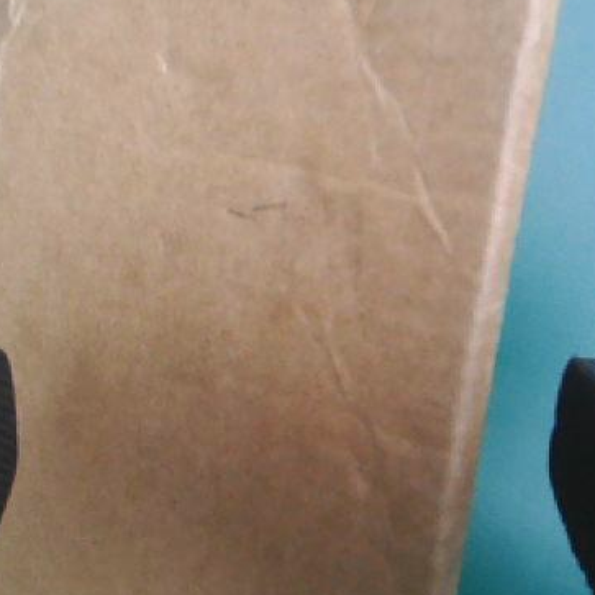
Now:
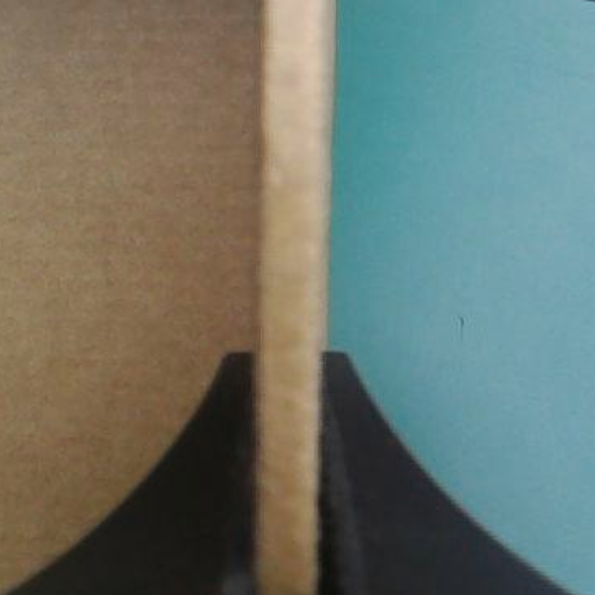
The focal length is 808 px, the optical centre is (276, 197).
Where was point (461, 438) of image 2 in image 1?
out of view
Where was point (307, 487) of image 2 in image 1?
moved
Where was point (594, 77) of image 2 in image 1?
out of view
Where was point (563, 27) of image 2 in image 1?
out of view
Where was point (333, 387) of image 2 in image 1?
on the gripper
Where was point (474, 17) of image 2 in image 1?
out of view
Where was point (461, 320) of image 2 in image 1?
out of view
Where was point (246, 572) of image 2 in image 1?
on the gripper
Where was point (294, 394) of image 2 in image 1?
moved
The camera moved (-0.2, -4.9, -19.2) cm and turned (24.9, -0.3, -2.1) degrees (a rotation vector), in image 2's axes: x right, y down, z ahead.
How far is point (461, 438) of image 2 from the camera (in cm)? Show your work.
Match in image 1: out of view, so can't triangulate
Depth by eye ≈ 39.6 cm
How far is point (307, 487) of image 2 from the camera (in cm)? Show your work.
Match in image 1: it moved, so can't triangulate
Depth by eye ≈ 8.3 cm
